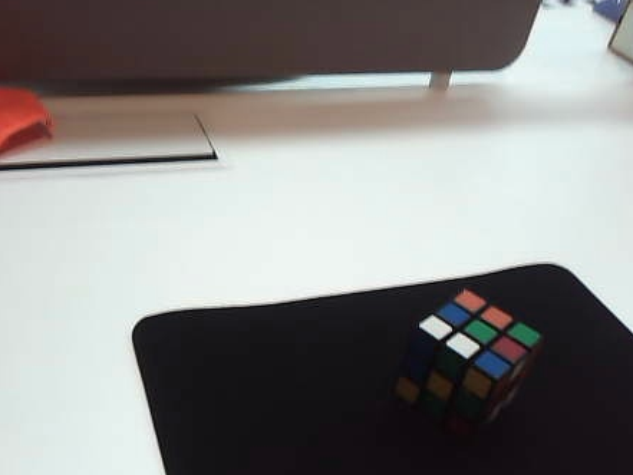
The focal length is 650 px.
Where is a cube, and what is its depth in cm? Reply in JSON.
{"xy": [468, 359], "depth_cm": 36.7}
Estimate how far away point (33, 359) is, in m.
0.408
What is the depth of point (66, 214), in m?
0.523
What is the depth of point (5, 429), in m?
0.368
